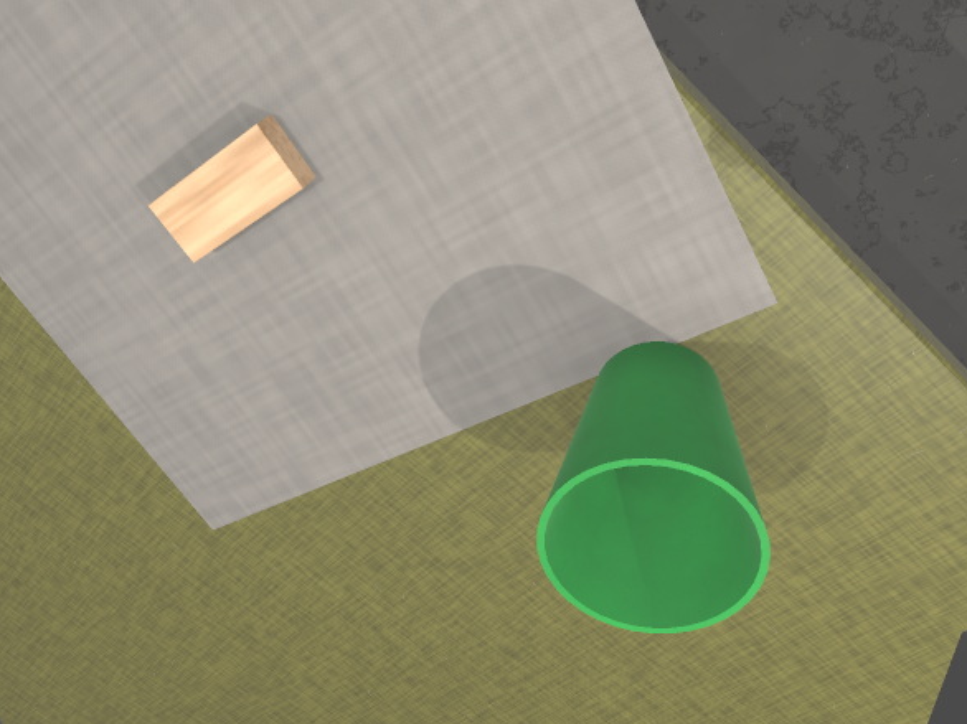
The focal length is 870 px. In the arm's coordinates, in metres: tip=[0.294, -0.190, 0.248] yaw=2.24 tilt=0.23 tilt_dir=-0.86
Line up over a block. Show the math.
Block: at (233, 188)
Where the gripper would land: (621, 86)
Gap right in the picture ≈ -0.168 m
Gap up in the picture ≈ -0.043 m
Picture right, in the arm's axes = (cos(yaw), sin(yaw)) = (cos(2.24), sin(2.24)) = (-0.620, 0.784)
Picture up, in the arm's axes = (-sin(yaw), cos(yaw)) = (-0.784, -0.620)
Move = gap right × picture right + gap up × picture up = -0.168 × (-0.620, 0.784) + (-0.043) × (-0.784, -0.620) = (0.138, -0.105) m
Goal = tip + move = (0.294, -0.190) + (0.138, -0.105) = (0.432, -0.295) m
Length of the move = √(0.138² + (-0.105)²) = 0.173 m
Already lined up (within 0.02 m)? 0.173 ≥ 0.02, so no
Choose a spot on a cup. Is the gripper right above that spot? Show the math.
Cup: at (654, 517)
Where the gripper would land: (621, 86)
Gap right in the picture ≈ 0.030 m
Gap up in the picture ≈ -0.175 m
Picture right, in the arm's axes = (cos(yaw), sin(yaw)) = (cos(2.24), sin(2.24)) = (-0.620, 0.784)
Picture up, in the arm's axes = (-sin(yaw), cos(yaw)) = (-0.784, -0.620)
Move = gap right × picture right + gap up × picture up = 0.030 × (-0.620, 0.784) + (-0.175) × (-0.784, -0.620) = (0.119, 0.132) m
Goal = tip + move = (0.294, -0.190) + (0.119, 0.132) = (0.413, -0.058) m
Length of the move = √(0.119² + 0.132²) = 0.178 m
Lined up (within 0.02 m)? 0.178 ≥ 0.02, so no
